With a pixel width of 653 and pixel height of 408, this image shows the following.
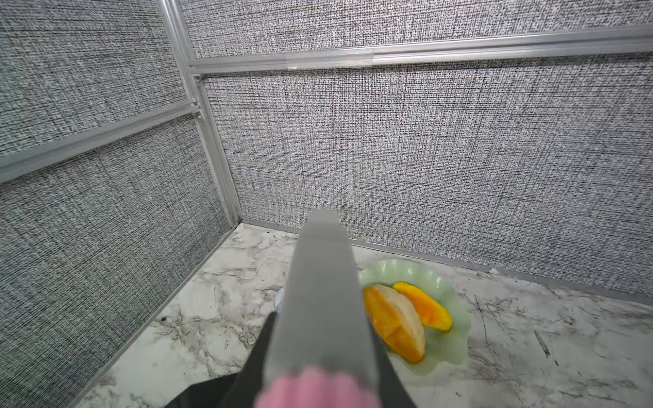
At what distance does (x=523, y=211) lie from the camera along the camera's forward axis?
49.8cm

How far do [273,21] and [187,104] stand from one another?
310mm

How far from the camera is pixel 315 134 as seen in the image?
0.603m

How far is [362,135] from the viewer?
559mm

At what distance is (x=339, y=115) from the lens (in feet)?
1.820

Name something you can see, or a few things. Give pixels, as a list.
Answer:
- grey-and-pink nozzle (318, 318)

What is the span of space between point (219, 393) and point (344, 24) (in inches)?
21.64

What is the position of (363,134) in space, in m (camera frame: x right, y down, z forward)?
(0.110, -0.146, 0.557)

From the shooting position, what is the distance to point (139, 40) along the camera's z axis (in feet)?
1.679

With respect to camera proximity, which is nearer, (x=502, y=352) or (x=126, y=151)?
(x=502, y=352)

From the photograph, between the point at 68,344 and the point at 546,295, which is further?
the point at 546,295

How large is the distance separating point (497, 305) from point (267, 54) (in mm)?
748

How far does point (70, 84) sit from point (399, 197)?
2.354 ft

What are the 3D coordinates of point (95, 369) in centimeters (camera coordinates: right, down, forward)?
(-49.4, 35.3, 50.5)

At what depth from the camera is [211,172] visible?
743 mm

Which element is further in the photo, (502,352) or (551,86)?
(502,352)

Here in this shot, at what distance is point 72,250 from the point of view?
44.8cm

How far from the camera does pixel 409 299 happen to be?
1.510ft
